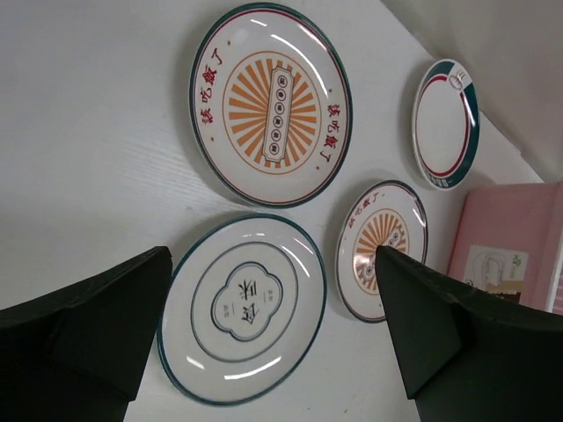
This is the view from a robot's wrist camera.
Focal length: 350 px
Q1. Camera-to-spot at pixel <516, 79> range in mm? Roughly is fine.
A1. 489 mm

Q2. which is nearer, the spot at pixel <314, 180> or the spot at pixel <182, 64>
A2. the spot at pixel <182, 64>

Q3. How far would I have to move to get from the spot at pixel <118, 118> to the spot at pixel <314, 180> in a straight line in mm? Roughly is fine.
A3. 187 mm

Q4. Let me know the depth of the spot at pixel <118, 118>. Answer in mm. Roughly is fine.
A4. 247 mm

